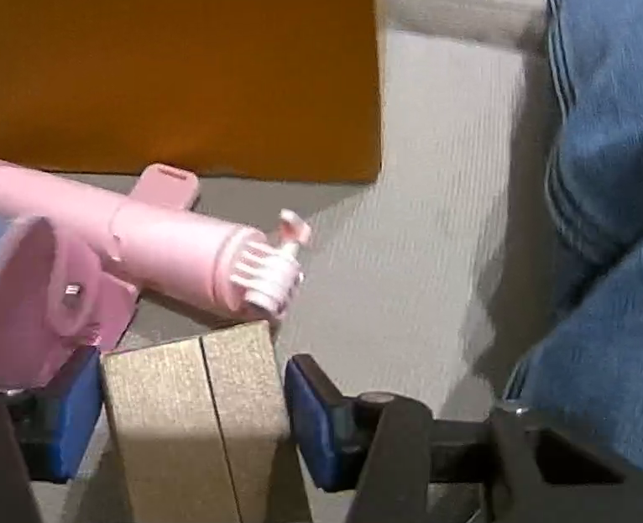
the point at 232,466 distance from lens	13 centimetres
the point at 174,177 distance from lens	26 centimetres
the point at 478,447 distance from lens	9 centimetres
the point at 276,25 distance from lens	20 centimetres
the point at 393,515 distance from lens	7 centimetres
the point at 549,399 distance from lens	14 centimetres
